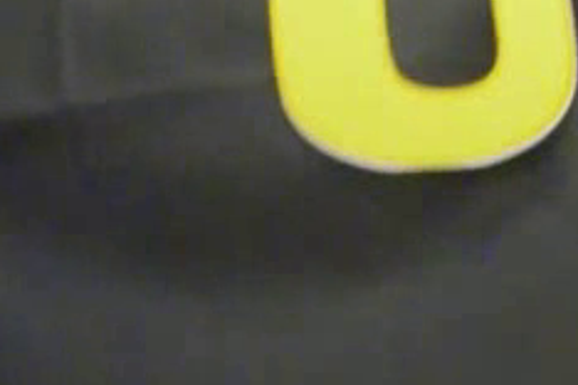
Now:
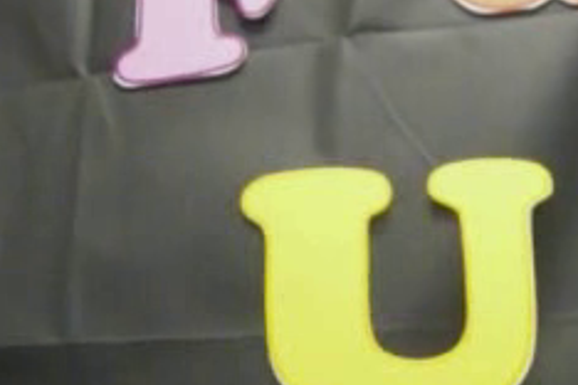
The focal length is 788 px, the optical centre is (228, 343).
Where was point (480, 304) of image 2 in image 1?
[512, 32]
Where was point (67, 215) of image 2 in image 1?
out of view
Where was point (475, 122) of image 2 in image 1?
out of view
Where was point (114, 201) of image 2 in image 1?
out of view
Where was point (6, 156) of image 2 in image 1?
out of view
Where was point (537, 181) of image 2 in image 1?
out of view
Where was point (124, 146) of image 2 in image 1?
out of view
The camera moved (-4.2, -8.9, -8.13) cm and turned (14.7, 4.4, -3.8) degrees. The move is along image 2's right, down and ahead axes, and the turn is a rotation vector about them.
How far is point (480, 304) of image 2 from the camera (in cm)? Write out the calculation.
Match in image 1: (512, 32)
Lens distortion: too large to triangulate
Depth by eye ≈ 87.3 cm
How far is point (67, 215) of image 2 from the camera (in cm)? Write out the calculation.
Match in image 1: out of view, so can't triangulate
Depth by eye ≈ 104.0 cm
